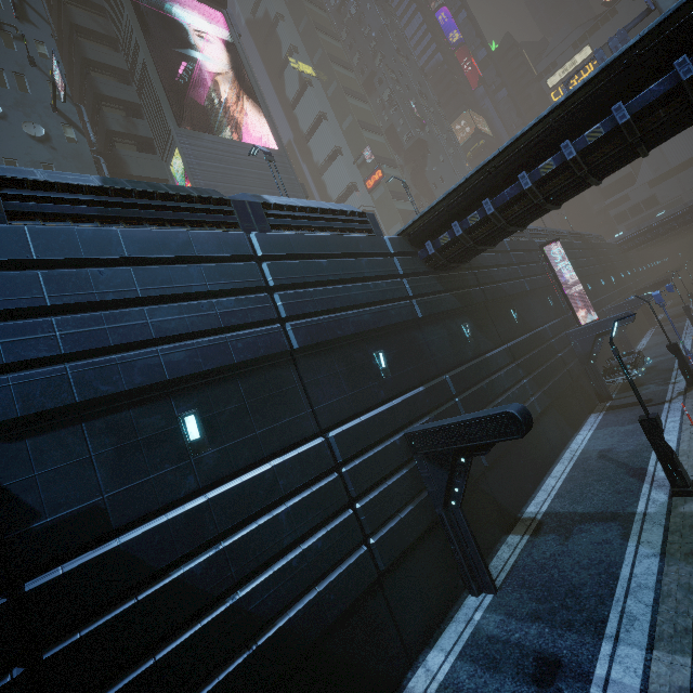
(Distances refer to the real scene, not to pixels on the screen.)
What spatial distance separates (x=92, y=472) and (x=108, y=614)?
2.20m

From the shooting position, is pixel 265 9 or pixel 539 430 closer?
pixel 539 430

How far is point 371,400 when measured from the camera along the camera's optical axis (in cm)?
1061

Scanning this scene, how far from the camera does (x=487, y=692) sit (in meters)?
7.11

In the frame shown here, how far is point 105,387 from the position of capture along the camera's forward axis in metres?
6.39

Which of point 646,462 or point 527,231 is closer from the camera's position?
point 646,462

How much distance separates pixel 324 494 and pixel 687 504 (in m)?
10.7

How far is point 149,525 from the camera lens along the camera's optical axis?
241 inches

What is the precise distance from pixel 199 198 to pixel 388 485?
956 cm

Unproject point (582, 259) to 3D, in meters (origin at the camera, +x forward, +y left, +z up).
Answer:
(33.22, -22.58, 8.36)

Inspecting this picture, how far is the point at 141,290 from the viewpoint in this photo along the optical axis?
290 inches

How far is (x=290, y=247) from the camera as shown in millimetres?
10445

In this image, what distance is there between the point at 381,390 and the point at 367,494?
10.3 ft

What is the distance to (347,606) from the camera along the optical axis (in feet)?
25.3

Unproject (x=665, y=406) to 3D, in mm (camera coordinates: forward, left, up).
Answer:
(17625, -16221, -3057)

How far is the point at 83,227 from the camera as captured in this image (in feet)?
23.4

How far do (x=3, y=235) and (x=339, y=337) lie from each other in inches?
294

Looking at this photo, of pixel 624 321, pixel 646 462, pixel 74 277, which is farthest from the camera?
pixel 624 321

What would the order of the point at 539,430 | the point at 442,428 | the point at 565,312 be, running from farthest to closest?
the point at 565,312 → the point at 539,430 → the point at 442,428

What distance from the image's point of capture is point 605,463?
14.3m

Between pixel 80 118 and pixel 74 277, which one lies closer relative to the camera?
pixel 74 277

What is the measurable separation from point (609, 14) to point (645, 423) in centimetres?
10690

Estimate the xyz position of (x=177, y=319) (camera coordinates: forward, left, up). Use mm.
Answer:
(7613, 3723, 583)
